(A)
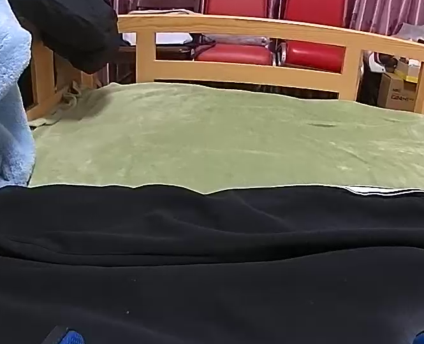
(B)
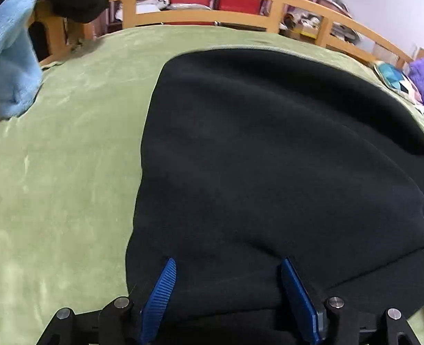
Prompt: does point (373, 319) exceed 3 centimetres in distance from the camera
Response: yes

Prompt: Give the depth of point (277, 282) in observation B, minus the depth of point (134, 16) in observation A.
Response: -105.1 centimetres

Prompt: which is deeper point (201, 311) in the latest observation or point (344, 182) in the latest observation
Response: point (344, 182) in the latest observation

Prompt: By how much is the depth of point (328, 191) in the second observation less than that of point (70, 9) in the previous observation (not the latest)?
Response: 67.8 centimetres

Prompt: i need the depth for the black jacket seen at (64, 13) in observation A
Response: approximately 80.3 centimetres

